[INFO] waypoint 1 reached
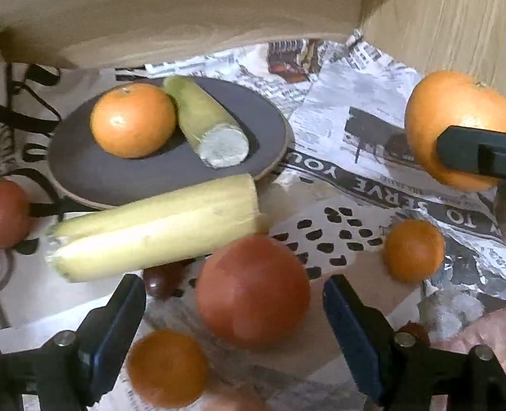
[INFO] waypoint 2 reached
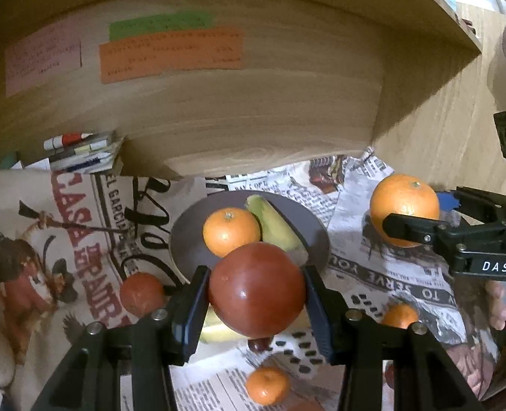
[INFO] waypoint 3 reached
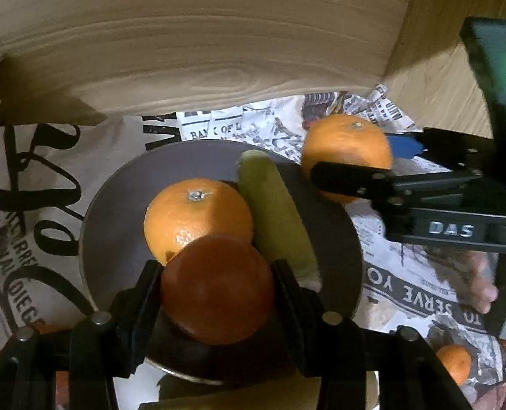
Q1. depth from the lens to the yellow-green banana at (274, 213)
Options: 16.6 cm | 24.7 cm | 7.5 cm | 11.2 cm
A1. 16.6 cm

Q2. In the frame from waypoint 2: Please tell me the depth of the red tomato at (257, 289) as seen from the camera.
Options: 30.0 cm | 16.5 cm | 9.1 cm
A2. 9.1 cm

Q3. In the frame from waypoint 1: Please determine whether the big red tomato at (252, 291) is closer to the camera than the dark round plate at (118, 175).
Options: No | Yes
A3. Yes

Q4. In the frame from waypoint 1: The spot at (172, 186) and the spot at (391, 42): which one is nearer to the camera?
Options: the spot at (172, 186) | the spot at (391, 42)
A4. the spot at (172, 186)

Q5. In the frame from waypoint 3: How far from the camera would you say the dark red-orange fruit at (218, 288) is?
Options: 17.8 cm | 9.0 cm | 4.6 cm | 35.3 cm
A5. 9.0 cm

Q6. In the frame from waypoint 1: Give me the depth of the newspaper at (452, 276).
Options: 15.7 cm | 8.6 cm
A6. 15.7 cm

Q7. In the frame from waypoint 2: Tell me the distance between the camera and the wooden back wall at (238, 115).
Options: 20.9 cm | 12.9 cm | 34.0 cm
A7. 34.0 cm

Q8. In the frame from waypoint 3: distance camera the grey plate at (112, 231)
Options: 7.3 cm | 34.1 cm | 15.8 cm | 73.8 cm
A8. 15.8 cm

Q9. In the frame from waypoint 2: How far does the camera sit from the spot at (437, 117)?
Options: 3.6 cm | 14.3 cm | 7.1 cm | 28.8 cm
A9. 28.8 cm

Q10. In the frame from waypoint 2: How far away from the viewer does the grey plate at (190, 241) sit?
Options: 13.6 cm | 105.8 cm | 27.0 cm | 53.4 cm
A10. 27.0 cm

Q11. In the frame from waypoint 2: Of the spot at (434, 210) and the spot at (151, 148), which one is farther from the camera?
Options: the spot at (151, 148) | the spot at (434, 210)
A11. the spot at (151, 148)

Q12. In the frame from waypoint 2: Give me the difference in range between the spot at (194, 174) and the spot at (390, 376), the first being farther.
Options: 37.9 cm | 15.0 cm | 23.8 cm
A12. 23.8 cm

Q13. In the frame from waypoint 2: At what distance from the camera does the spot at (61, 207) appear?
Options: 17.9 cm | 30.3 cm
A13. 17.9 cm

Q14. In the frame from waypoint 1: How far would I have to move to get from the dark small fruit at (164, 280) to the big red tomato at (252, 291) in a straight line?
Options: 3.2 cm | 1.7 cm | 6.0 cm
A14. 6.0 cm

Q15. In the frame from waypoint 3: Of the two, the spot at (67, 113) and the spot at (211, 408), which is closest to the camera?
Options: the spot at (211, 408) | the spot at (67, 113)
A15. the spot at (211, 408)

